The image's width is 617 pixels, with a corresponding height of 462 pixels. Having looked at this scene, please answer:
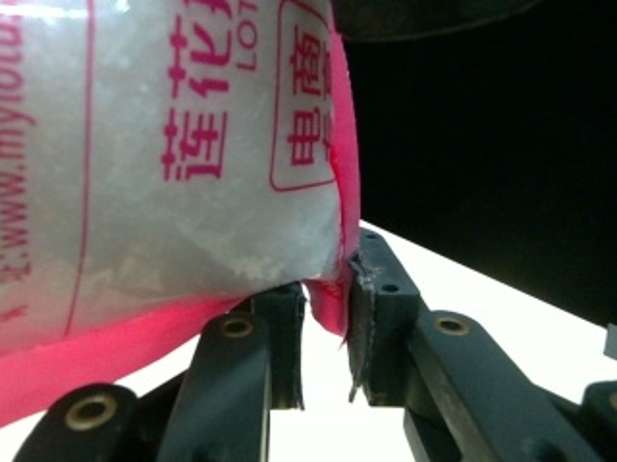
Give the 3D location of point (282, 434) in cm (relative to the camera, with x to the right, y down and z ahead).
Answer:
(-1.1, 8.7, 17.8)

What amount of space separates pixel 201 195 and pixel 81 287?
0.88 inches

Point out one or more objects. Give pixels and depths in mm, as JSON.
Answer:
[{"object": "bag", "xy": [114, 162], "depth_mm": 54}]

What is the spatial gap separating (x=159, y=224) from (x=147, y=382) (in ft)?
0.445

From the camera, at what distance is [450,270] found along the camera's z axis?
0.341 meters

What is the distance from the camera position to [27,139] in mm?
47

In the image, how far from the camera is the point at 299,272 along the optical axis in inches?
3.19

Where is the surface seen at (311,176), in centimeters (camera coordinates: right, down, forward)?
(0.0, -1.0, 7.4)

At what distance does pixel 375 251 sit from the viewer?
95 mm

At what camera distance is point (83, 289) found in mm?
60

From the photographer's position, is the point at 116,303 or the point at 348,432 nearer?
the point at 116,303

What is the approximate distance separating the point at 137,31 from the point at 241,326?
0.158 feet

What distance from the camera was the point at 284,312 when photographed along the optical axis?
7.8cm

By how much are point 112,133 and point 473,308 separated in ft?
0.942

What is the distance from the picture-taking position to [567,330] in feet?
0.971

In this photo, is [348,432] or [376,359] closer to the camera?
[376,359]

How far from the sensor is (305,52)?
6.4cm

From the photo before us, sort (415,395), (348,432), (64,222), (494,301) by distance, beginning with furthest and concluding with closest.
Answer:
(494,301)
(348,432)
(415,395)
(64,222)
